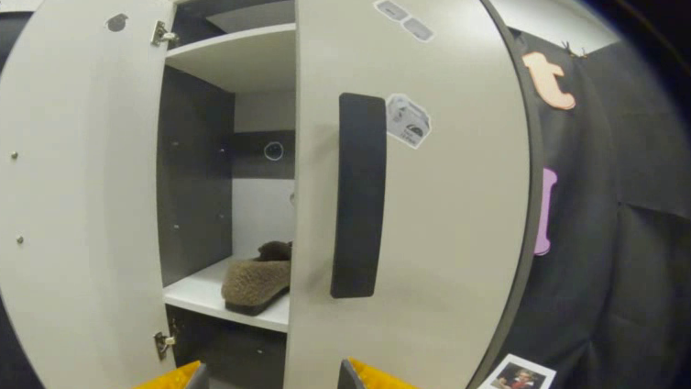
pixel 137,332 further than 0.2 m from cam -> yes
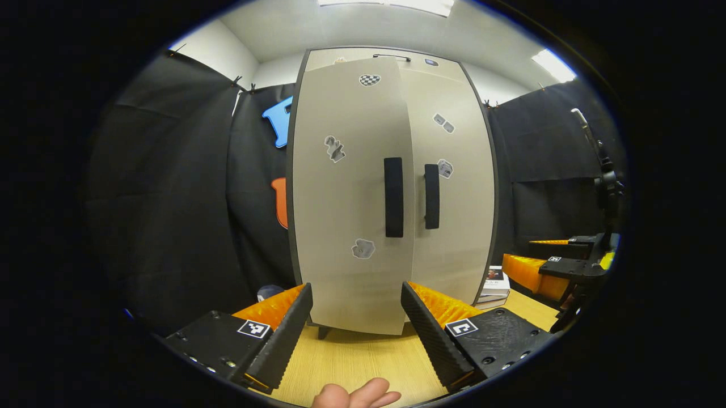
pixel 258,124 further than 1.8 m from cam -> no
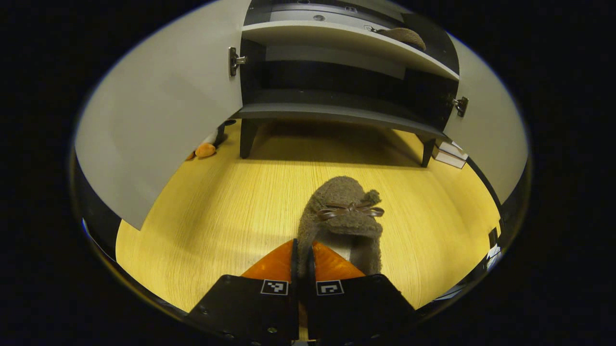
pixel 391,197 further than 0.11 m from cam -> yes
